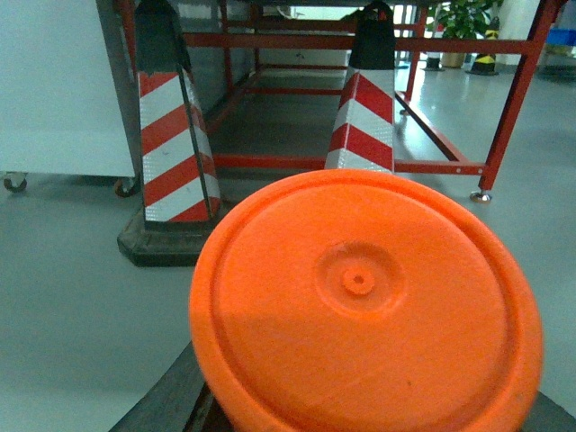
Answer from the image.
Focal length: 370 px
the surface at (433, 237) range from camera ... 6.4 centimetres.
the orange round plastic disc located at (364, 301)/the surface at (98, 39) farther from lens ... The surface at (98, 39).
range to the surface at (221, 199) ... 122.7 centimetres.
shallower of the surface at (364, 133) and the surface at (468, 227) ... The surface at (468, 227).
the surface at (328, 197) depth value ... 6.5 centimetres.
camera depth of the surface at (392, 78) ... 92.4 centimetres.
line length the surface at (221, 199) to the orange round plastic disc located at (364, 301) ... 119.7 centimetres.
